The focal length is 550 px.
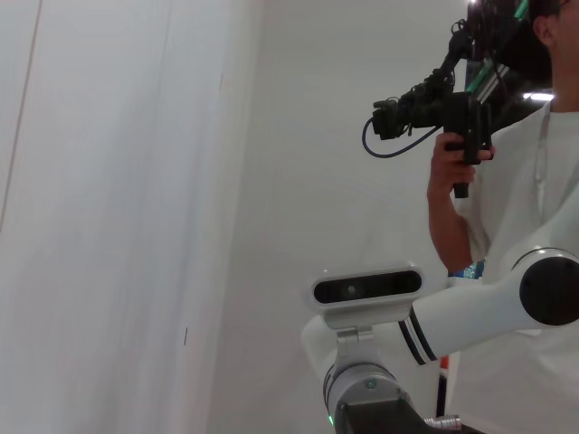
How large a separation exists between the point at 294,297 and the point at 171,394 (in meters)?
0.585

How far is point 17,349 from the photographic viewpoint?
680mm

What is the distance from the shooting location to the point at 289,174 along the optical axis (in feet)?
5.983

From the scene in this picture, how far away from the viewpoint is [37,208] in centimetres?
68.1

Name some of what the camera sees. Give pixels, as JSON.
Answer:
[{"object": "person", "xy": [507, 181]}]

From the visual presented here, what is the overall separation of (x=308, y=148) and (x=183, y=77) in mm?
763

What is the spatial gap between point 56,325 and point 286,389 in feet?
3.661

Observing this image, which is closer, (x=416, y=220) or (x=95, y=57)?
(x=95, y=57)

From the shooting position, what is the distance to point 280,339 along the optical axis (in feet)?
5.807

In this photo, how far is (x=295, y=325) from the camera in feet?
5.818

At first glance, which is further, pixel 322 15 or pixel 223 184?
pixel 322 15

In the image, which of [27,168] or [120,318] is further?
[120,318]

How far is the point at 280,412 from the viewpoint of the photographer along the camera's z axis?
174.8cm

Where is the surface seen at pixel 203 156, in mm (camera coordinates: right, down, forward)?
(-196, -152, 1334)

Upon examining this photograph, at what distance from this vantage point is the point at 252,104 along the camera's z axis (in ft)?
6.062

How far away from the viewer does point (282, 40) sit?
1870 mm

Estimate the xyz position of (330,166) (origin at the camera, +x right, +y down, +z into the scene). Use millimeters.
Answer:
(155, -175, 1823)

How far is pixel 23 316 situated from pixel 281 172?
1.214 metres
